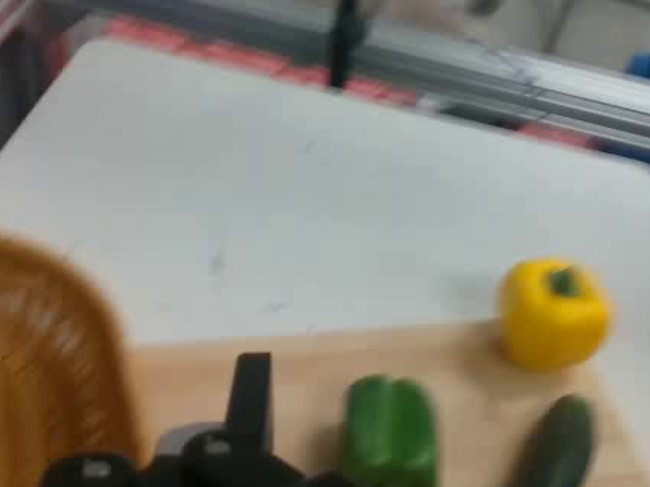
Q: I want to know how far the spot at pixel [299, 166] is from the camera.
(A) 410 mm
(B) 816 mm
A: B
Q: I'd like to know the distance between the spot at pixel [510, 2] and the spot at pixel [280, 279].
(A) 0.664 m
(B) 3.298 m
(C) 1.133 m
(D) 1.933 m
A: D
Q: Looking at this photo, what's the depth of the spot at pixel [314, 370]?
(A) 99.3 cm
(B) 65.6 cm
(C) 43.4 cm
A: B
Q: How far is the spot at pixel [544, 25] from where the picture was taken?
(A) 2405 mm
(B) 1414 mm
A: A
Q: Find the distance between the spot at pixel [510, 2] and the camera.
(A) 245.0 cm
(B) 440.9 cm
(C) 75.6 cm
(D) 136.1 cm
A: A
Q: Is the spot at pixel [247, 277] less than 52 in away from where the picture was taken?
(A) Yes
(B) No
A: A
